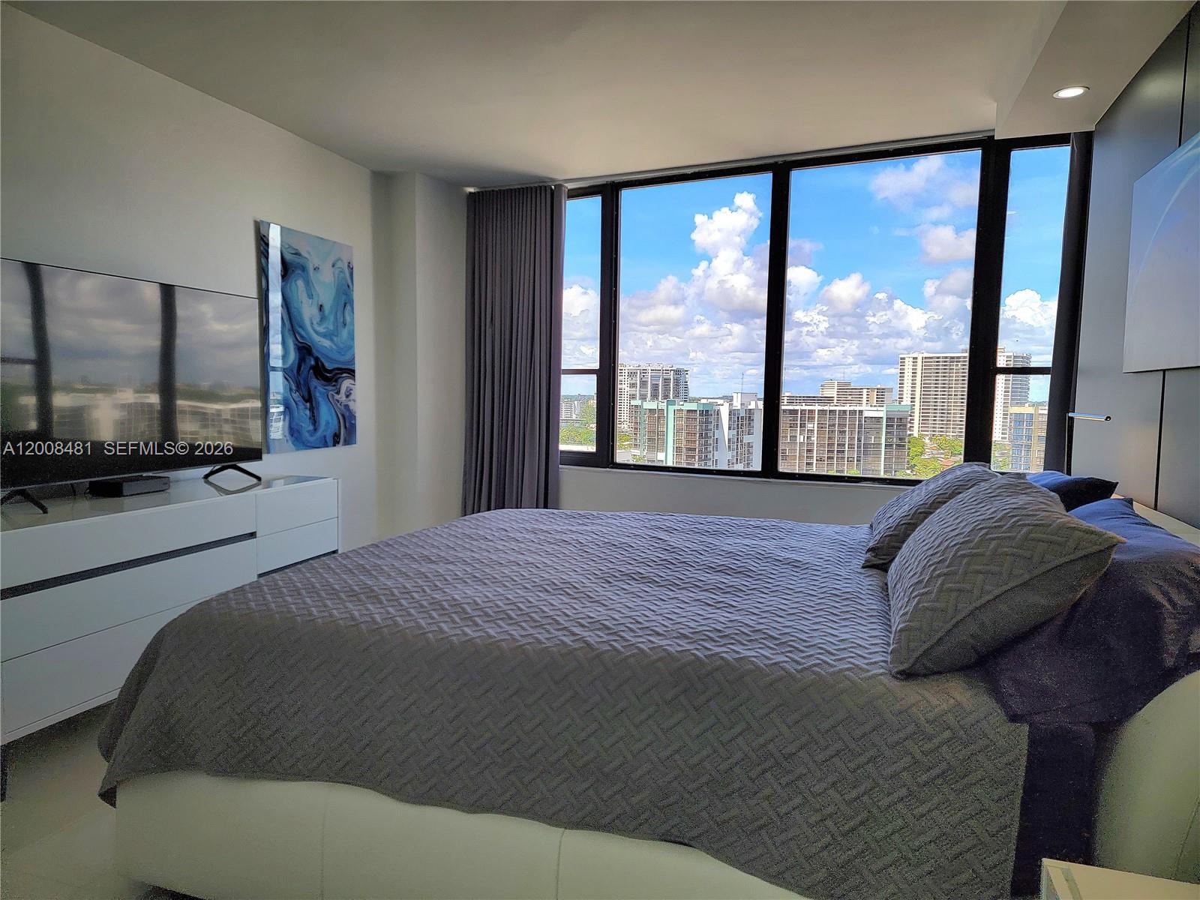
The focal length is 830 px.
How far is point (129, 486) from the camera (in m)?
3.17
